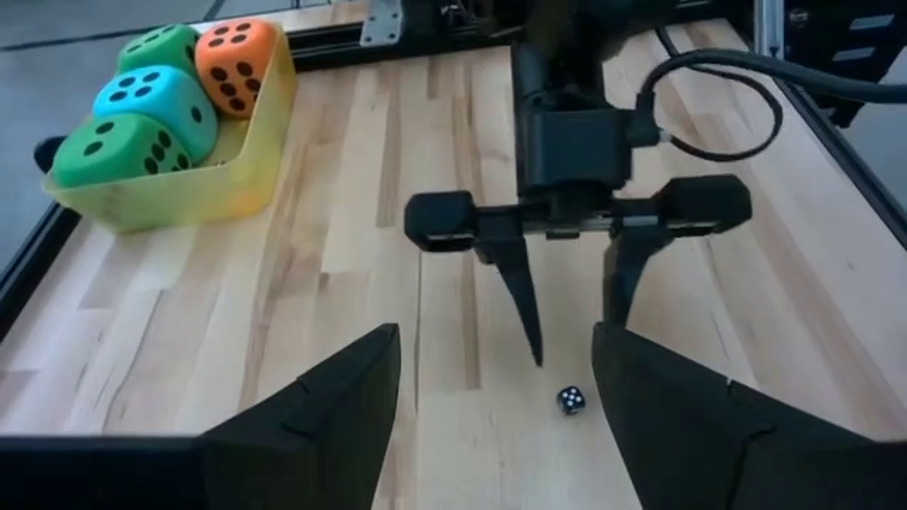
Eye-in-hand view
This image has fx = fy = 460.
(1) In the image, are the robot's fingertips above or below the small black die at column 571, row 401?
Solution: above
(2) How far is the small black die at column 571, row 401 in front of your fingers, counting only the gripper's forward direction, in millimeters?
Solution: 147
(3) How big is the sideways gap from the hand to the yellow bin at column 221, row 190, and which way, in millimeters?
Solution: left: 221
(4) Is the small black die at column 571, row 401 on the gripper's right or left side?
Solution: right
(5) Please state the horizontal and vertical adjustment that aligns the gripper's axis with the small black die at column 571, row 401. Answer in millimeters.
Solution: right: 62 and down: 129
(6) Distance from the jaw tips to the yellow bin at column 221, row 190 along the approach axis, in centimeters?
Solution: 30.7
